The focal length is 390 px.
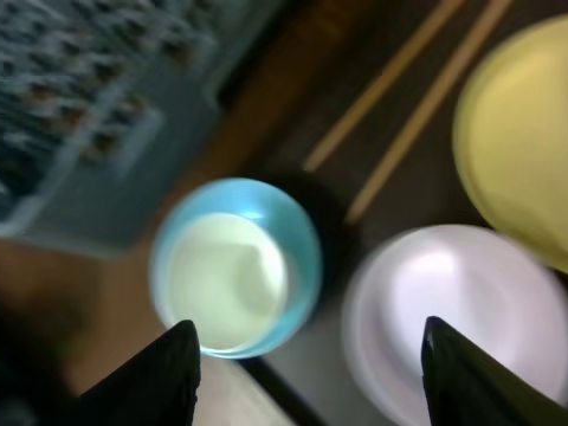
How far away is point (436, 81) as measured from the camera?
29.5 centimetres

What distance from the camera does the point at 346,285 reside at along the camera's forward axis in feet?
0.925

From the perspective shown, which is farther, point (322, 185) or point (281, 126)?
point (281, 126)

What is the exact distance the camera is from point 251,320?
0.209m

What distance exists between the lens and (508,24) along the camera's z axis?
288 millimetres

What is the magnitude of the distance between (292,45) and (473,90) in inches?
6.29

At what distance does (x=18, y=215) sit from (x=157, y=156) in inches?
4.05

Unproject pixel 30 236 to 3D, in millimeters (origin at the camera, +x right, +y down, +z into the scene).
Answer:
(-172, 16, 268)

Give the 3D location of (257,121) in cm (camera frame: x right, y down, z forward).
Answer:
(-2.3, -8.0, 33.4)

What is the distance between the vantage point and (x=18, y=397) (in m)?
0.322

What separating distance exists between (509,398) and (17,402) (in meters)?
0.383

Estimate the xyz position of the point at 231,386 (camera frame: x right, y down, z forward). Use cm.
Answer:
(-4.0, 13.2, 29.3)

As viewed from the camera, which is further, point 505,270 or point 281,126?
point 281,126

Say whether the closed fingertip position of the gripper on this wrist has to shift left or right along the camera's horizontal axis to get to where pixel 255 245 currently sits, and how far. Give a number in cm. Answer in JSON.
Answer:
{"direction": "left", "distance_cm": 2.1}

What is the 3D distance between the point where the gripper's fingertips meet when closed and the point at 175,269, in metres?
0.150

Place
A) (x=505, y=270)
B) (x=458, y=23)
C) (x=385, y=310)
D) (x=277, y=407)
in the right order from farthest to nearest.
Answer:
(x=458, y=23) → (x=277, y=407) → (x=385, y=310) → (x=505, y=270)

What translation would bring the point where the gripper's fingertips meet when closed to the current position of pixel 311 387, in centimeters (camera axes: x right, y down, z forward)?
(1.6, 9.1, 18.0)

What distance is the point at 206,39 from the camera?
28.5cm

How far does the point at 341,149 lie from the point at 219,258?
14.0 centimetres

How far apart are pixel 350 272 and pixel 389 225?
4.6 centimetres

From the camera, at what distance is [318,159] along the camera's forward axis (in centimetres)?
30.9

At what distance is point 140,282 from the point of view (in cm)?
33.7

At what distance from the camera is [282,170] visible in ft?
1.040

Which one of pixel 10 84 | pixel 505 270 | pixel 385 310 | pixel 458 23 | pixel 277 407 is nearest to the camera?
pixel 505 270

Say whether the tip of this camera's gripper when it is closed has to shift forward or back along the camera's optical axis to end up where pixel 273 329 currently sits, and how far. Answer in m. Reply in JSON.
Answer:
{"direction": "forward", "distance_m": 0.117}

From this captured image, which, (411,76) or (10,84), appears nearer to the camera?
(411,76)

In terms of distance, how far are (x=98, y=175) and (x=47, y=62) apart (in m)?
0.203
